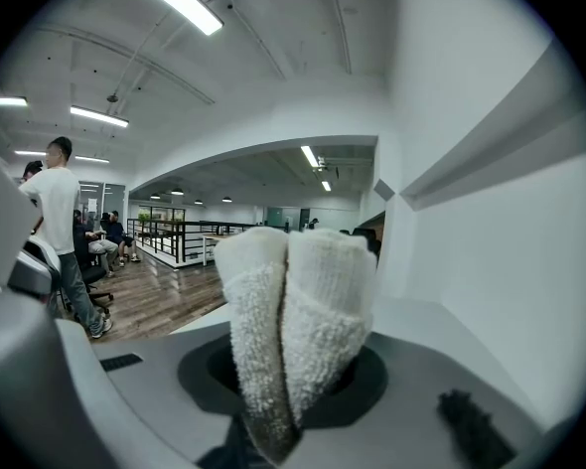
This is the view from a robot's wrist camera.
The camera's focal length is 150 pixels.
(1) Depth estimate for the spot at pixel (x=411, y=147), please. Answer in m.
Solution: 0.869 m.
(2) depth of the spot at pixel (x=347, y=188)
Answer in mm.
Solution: 5099 mm.
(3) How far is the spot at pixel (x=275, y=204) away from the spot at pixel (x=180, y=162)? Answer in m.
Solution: 3.506 m.
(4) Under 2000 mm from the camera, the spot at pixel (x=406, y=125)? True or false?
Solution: True.
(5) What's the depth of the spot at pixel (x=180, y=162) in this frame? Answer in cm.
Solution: 251.0 cm.
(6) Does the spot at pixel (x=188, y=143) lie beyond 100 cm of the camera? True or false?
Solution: True.
